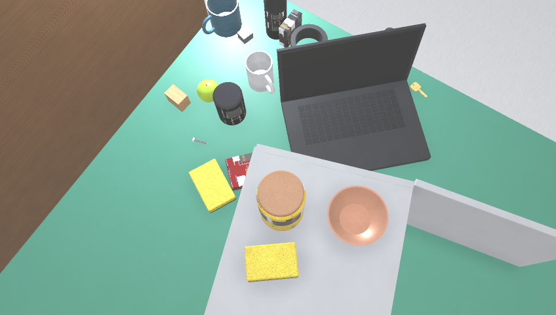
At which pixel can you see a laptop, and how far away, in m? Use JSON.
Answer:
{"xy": [353, 99], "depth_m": 1.211}

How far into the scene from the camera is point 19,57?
3.536 feet

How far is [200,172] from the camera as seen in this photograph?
113.8 centimetres

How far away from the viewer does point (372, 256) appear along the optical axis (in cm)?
81.1

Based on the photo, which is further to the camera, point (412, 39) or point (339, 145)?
point (339, 145)

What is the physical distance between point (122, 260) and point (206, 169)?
297 mm

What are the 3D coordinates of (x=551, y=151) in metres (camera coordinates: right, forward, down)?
(0.700, 1.163, -0.014)

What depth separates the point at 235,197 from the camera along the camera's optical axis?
1.120 metres

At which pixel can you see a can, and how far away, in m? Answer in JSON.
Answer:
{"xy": [229, 103], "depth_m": 1.108}

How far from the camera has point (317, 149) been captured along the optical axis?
1.167 m

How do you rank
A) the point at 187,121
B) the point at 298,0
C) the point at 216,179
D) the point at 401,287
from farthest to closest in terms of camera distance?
the point at 298,0 → the point at 187,121 → the point at 216,179 → the point at 401,287

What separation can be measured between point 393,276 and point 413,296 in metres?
0.302

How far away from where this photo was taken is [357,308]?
784 millimetres

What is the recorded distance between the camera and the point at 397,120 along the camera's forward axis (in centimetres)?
118.9

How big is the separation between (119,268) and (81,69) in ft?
1.887

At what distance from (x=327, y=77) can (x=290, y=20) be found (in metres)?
0.200

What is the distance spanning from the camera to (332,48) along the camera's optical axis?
1.047 meters

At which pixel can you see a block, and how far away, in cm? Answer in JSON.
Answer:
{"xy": [177, 98], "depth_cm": 118.7}

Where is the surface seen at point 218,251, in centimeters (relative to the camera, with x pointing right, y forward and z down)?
(-14.4, 110.1, 22.6)

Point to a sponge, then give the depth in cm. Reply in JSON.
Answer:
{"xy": [212, 186], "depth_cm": 112.7}

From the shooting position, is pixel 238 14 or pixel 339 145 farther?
pixel 238 14
